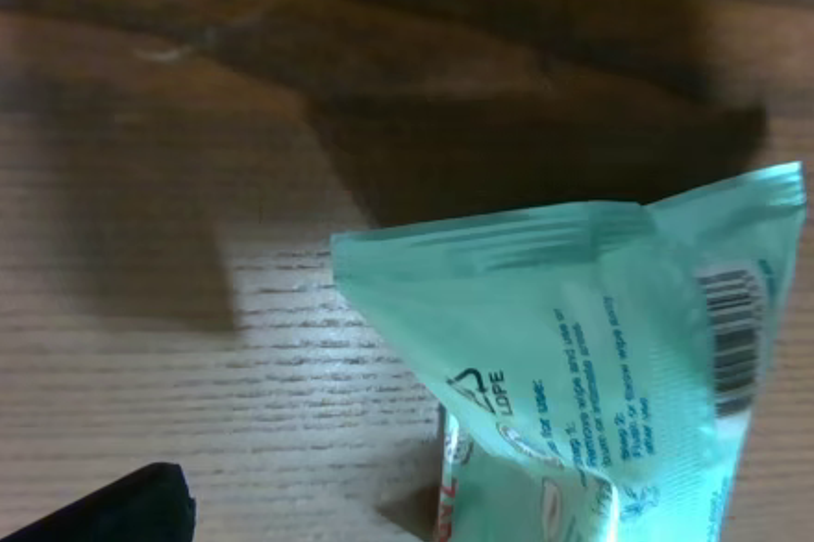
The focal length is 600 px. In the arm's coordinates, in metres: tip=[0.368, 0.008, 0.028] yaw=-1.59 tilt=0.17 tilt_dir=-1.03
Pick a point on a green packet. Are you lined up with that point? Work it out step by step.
Green packet: pixel (574, 315)
Where the gripper would land: (443, 373)
Gap right in the picture ≈ 0.017 m
Gap up in the picture ≈ 0.028 m
Picture right, in the arm's axes = (cos(yaw), sin(yaw)) = (cos(-1.59), sin(-1.59)) = (-0.019, -1.000)
Picture up, in the arm's axes = (-sin(yaw), cos(yaw)) = (1.000, -0.019)
Move = gap right · picture right + gap up · picture up = 0.017 · (-0.019, -1.000) + 0.028 · (1.000, -0.019) = (0.028, -0.018) m
New position = tip + move = (0.368, 0.008) + (0.028, -0.018) = (0.396, -0.010) m
Length of the move = √(0.028² + (-0.018)²) = 0.033 m
Lined up (within 0.02 m)? 0.033 ≥ 0.02, so no
